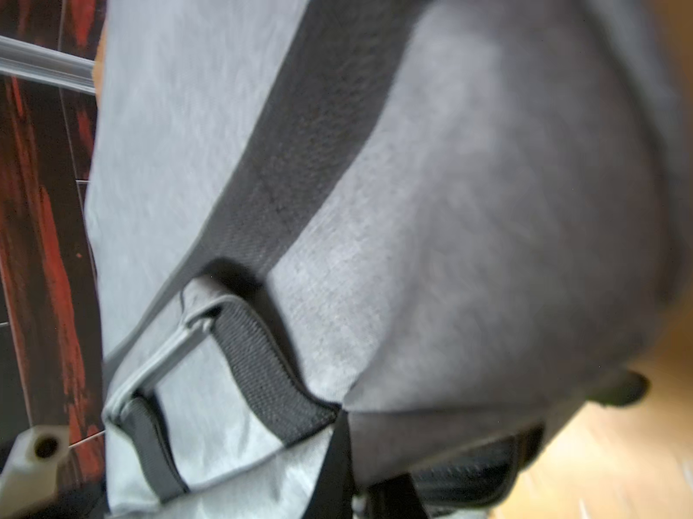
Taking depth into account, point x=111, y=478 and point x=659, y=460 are 0.292 m apart.
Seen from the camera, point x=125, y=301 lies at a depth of 0.190 m.
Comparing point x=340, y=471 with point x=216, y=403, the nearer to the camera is point x=340, y=471.
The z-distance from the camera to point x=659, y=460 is 0.095 m.
